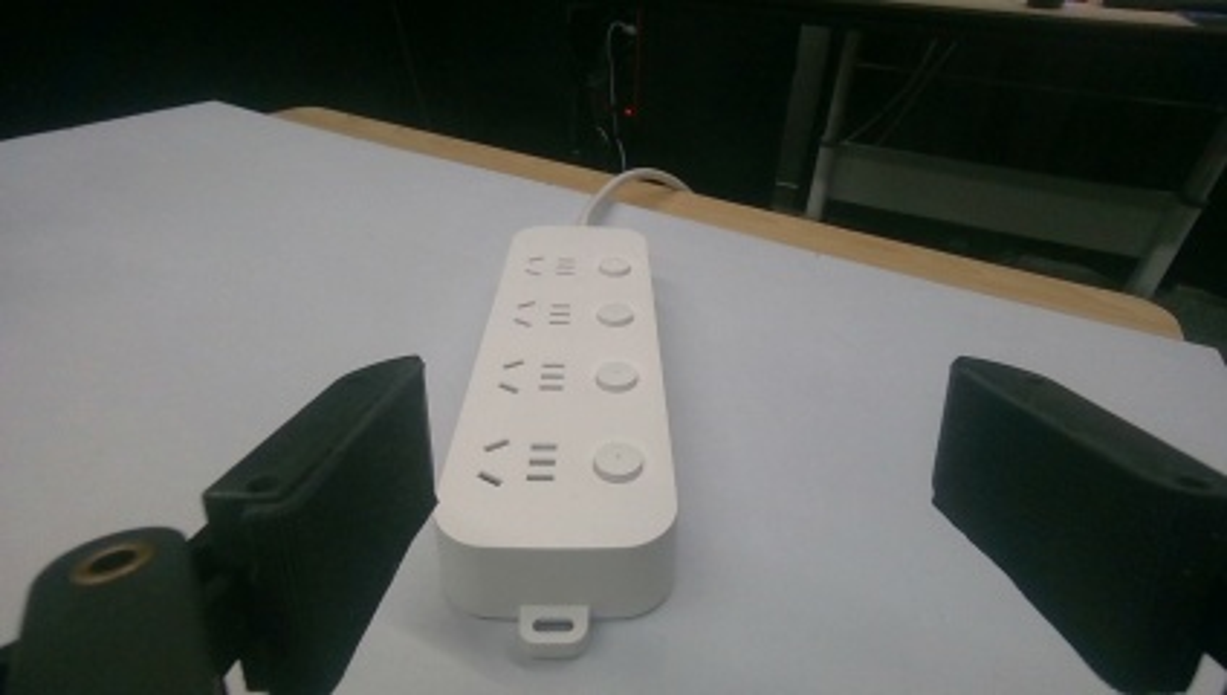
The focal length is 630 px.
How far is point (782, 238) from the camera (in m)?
0.453
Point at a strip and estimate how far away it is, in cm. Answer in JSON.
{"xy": [565, 392], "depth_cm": 21.0}
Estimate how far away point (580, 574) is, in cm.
16.6
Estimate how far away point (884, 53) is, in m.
1.781
